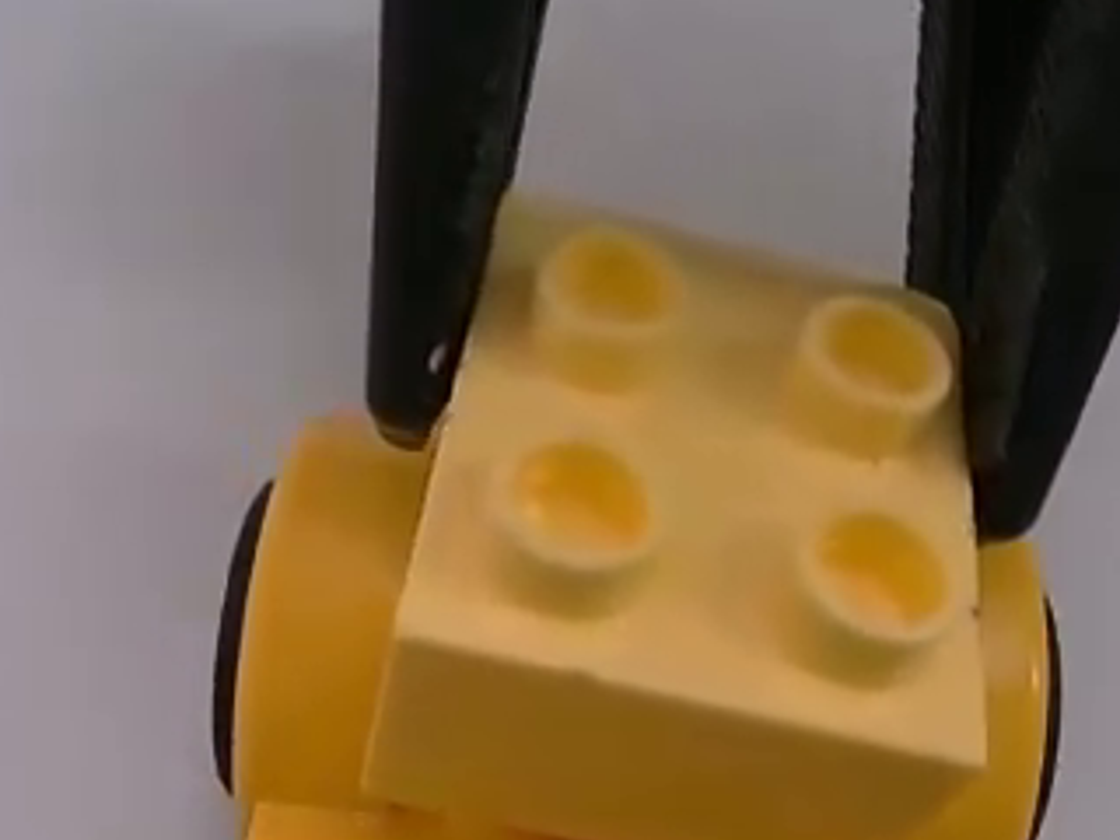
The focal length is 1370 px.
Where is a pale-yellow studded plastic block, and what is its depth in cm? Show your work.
Location: (684, 631)
Endpoints: (426, 494), (970, 614)
Size in the image = √((970 − 426)² + (614 − 494)²) = 557 px
Real size ≈ 3.2 cm
Distance = focal length × real size ÷ size in the image = 1370 × 3.2 ÷ 557 = 7.9 cm
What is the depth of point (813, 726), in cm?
7.5
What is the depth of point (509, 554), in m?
0.075
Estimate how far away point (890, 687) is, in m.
0.077
